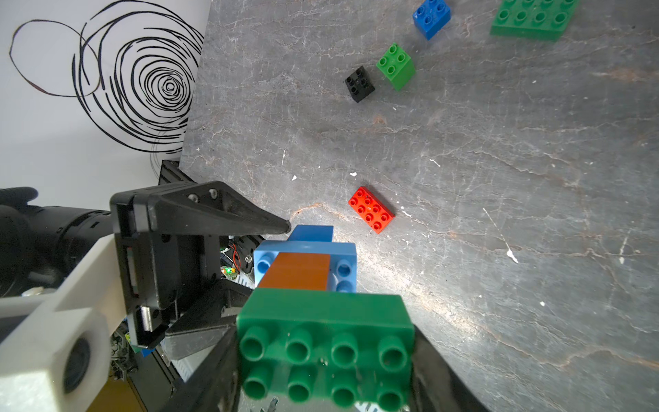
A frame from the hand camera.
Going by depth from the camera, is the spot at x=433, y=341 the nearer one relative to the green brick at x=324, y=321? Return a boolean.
False
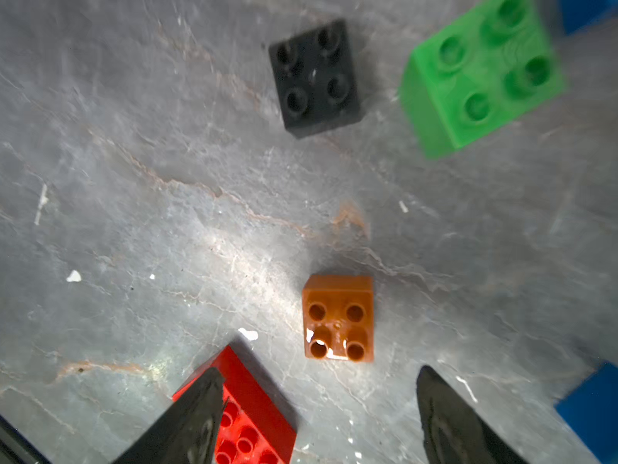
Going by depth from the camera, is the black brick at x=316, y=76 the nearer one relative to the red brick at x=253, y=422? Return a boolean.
True
